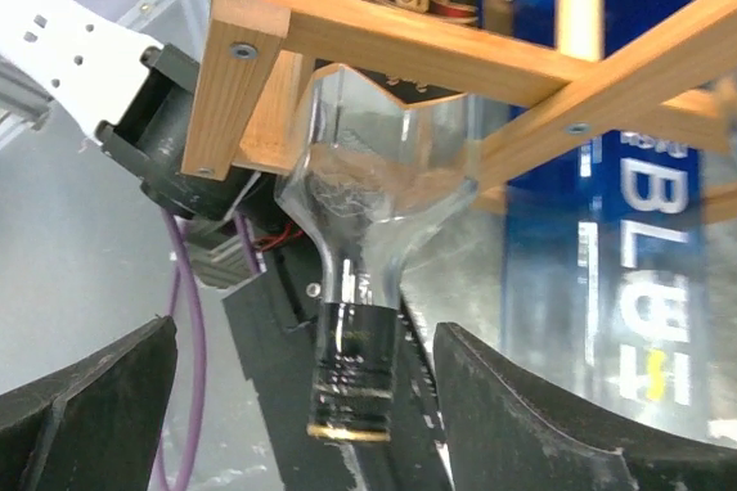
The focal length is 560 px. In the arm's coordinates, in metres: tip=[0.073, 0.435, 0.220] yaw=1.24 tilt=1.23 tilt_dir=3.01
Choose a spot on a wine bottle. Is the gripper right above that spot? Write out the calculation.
Wine bottle: at (353, 343)
Spot straight below the gripper: (380, 355)
Offset right in the picture: about -0.008 m
Offset up in the picture: about 0.004 m
Picture right, in the arm's axes = (cos(yaw), sin(yaw)) = (cos(1.24), sin(1.24)) = (0.325, 0.946)
Picture up, in the arm's axes = (-sin(yaw), cos(yaw)) = (-0.946, 0.325)
Move = offset right * picture right + offset up * picture up = -0.008 * (0.325, 0.946) + 0.004 * (-0.946, 0.325) = (-0.006, -0.006) m
New position = tip + move = (0.073, 0.435) + (-0.006, -0.006) = (0.067, 0.429) m
Distance to move = sqrt((-0.006)^2 + (-0.006)^2) = 0.008 m
Lined up (within 0.02 m)? 0.008 < 0.02, so yes
